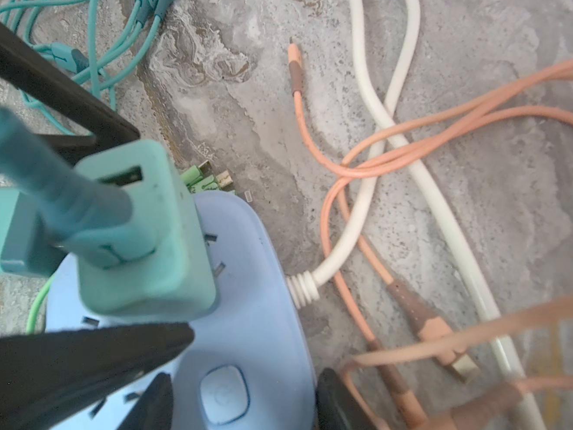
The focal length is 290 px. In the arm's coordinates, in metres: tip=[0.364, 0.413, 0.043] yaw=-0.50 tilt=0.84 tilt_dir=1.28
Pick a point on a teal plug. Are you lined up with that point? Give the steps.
Teal plug: pixel (158, 256)
Going straight down, the gripper lands at: (240, 387)
Gap right in the picture ≈ -0.007 m
Gap up in the picture ≈ 0.030 m
Picture right, in the arm's axes = (cos(yaw), sin(yaw)) = (cos(-0.50), sin(-0.50)) = (0.878, -0.479)
Picture up, in the arm's axes = (-sin(yaw), cos(yaw)) = (0.479, 0.878)
Move = gap right × picture right + gap up × picture up = -0.007 × (0.878, -0.479) + 0.030 × (0.479, 0.878) = (0.008, 0.030) m
Goal = tip + move = (0.364, 0.413) + (0.008, 0.030) = (0.372, 0.443) m
Length of the move = √(0.008² + 0.030²) = 0.031 m
Lined up (within 0.02 m)? 0.031 ≥ 0.02, so no
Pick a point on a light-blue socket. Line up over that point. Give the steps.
Light-blue socket: pixel (253, 327)
Going straight down, the gripper lands at: (240, 387)
Gap right in the picture ≈ 0.004 m
Gap up in the picture ≈ 0.017 m
Picture right, in the arm's axes = (cos(yaw), sin(yaw)) = (cos(-0.50), sin(-0.50)) = (0.878, -0.479)
Picture up, in the arm's axes = (-sin(yaw), cos(yaw)) = (0.479, 0.878)
Move = gap right × picture right + gap up × picture up = 0.004 × (0.878, -0.479) + 0.017 × (0.479, 0.878) = (0.012, 0.013) m
Goal = tip + move = (0.364, 0.413) + (0.012, 0.013) = (0.376, 0.426) m
Length of the move = √(0.012² + 0.013²) = 0.018 m
Lined up before moving (within 0.02 m)? 0.018 < 0.02, so yes
